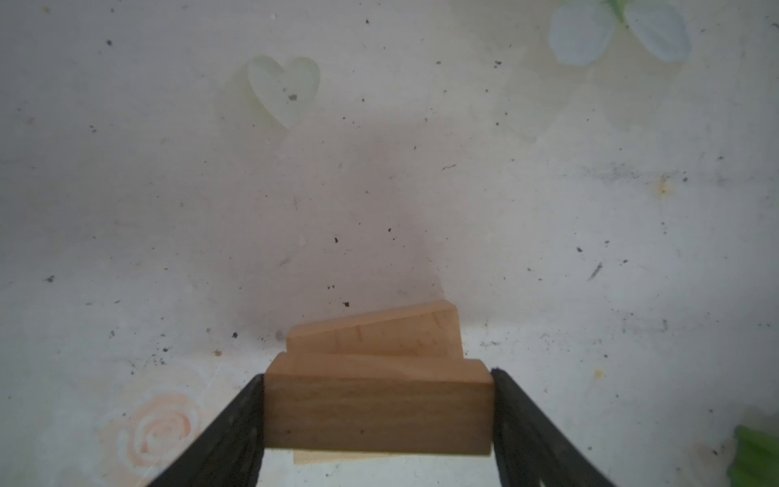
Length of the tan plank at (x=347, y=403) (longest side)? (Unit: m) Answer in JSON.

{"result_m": 0.073}

